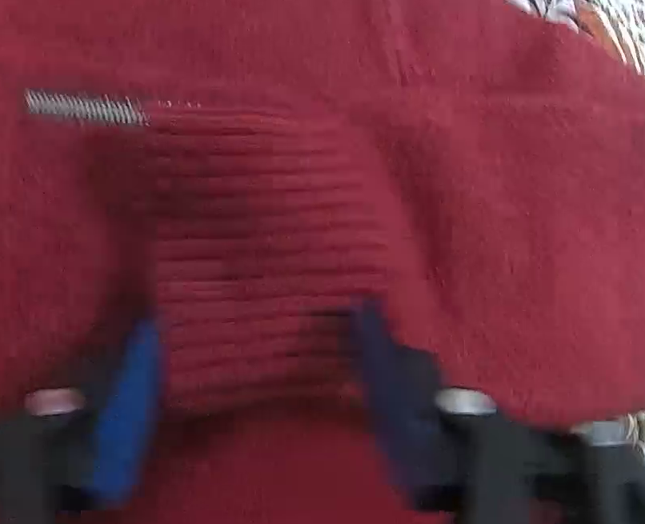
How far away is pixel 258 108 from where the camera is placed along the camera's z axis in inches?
5.15

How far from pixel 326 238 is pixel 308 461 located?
0.063 metres

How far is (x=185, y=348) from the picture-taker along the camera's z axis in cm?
10.6

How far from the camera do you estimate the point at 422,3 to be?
0.168 metres

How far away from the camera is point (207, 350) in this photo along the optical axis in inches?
4.25

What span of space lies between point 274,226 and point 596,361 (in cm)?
13.0

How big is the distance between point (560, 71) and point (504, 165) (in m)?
0.067

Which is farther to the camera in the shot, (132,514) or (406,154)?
(406,154)

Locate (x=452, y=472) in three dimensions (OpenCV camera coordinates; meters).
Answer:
(0.021, 0.034, 0.072)

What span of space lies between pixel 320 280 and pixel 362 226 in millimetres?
17

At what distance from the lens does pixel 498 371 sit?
15.1cm

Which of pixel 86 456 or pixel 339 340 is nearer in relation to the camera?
pixel 86 456

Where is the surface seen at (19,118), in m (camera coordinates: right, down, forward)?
(-0.073, -0.033, 0.099)

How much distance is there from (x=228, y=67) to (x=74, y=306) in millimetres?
77

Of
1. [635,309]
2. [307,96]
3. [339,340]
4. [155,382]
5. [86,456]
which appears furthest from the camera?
[635,309]

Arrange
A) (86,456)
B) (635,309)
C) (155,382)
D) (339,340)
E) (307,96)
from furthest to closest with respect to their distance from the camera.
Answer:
(635,309)
(307,96)
(339,340)
(155,382)
(86,456)

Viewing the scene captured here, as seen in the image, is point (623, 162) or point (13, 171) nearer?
point (13, 171)

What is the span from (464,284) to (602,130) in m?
0.096

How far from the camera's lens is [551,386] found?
0.510 ft

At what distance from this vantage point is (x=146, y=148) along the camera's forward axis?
4.24 inches

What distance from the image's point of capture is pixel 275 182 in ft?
0.371

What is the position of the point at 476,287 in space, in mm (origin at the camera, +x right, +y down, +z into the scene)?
(48, 9, 149)

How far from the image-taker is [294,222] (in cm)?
11.5
